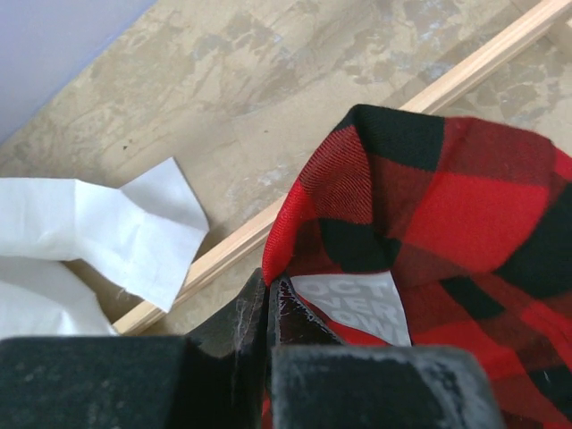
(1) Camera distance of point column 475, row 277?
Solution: 21.8 cm.
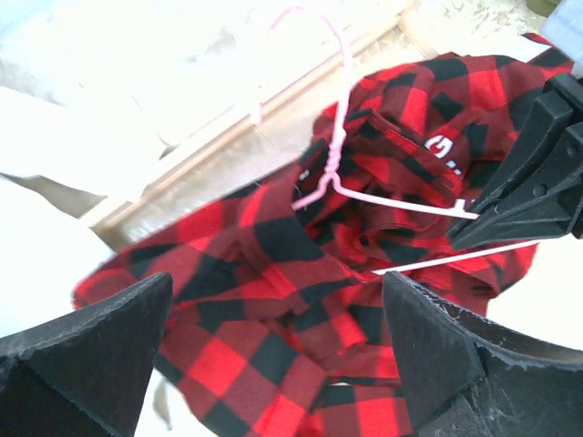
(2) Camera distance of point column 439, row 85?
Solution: 34.7 cm.
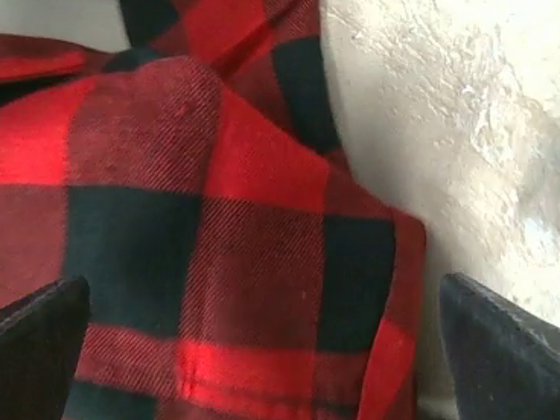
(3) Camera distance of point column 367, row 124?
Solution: 19.3 cm.
